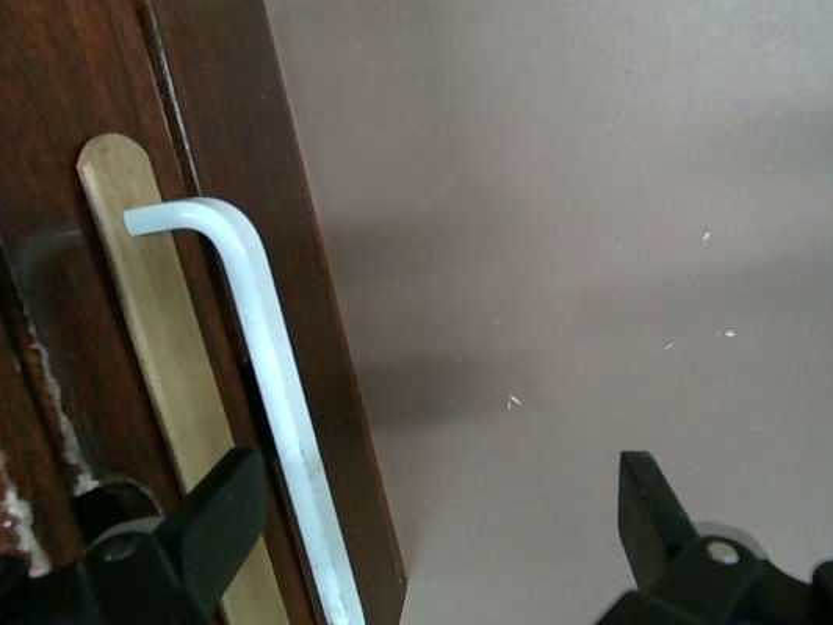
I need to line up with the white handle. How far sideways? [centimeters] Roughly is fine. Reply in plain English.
About 6 cm to the left, I think.

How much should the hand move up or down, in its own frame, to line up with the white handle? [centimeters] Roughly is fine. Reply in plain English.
Should be 7 cm up.

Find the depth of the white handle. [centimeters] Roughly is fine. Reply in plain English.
Somewhere near 16 cm.

